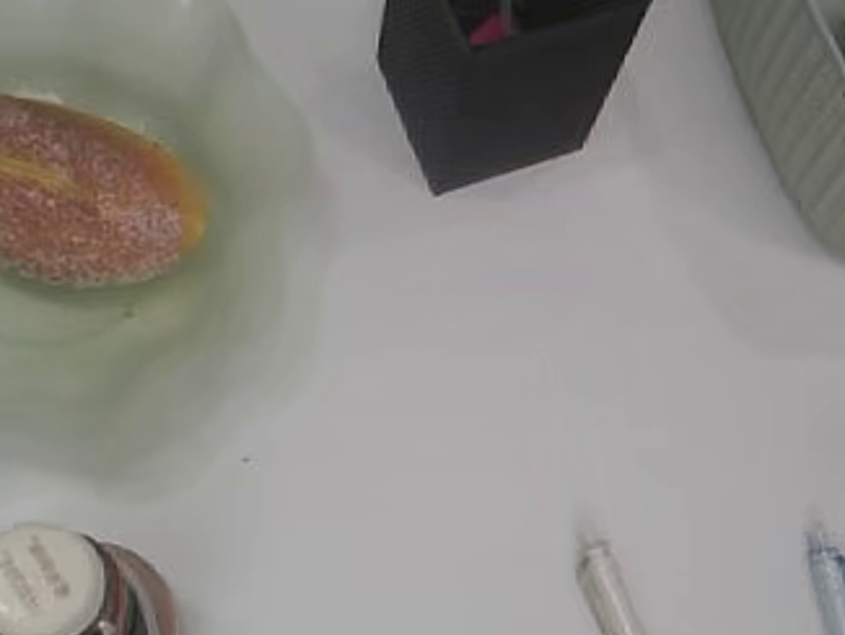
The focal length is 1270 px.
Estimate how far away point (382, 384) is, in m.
0.522
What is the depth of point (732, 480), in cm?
51.8
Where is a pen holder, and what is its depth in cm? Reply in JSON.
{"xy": [491, 107], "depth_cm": 48.9}
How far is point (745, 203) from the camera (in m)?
0.553
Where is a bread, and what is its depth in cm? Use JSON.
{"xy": [60, 193], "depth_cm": 47.0}
